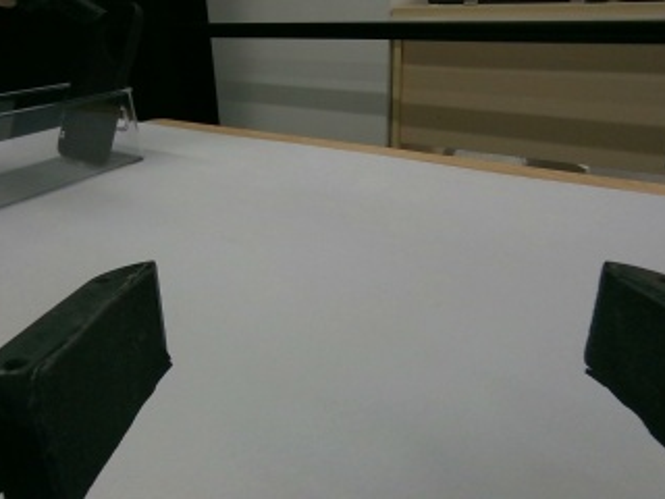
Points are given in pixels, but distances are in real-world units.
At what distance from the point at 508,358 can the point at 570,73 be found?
1.281 metres

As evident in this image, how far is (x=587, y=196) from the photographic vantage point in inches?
14.06

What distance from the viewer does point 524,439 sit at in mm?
165

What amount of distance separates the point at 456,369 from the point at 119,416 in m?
0.153

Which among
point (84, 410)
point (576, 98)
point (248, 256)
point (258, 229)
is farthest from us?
point (576, 98)

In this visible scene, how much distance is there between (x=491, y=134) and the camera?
140.6cm

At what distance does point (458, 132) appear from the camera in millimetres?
1455

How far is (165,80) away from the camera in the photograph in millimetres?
1455

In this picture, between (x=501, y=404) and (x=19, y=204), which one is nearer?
(x=501, y=404)

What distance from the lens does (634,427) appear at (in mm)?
167

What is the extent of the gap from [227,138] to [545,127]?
3.579ft

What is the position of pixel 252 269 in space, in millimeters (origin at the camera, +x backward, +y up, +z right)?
(-279, -12, -49)

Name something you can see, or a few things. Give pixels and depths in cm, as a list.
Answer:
- case [90, 129]: 42.6 cm
- tray [9, 181]: 37.6 cm

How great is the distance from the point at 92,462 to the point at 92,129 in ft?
1.411

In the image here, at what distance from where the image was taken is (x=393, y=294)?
25.0 centimetres

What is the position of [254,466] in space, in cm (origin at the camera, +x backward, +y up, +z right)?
(-16.0, -7.7, -2.8)

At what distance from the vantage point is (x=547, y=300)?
239mm

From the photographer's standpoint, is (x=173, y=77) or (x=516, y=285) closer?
(x=516, y=285)
